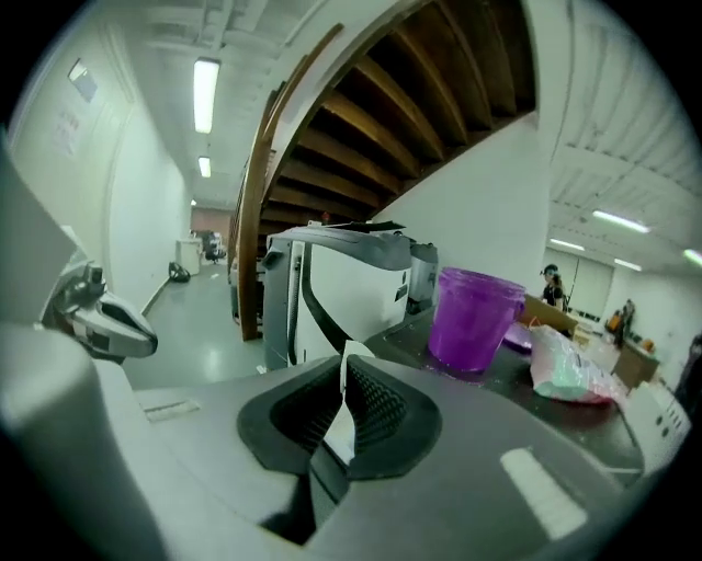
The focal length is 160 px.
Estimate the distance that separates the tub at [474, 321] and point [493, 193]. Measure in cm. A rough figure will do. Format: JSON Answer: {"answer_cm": 152}
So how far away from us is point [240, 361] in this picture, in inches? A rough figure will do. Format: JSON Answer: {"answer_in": 46}
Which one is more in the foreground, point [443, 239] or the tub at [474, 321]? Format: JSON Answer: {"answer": "tub at [474, 321]"}
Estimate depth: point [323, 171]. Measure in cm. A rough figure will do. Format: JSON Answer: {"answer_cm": 125}
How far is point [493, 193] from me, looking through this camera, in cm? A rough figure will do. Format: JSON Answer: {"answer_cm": 105}
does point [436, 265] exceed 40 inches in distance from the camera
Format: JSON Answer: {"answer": true}
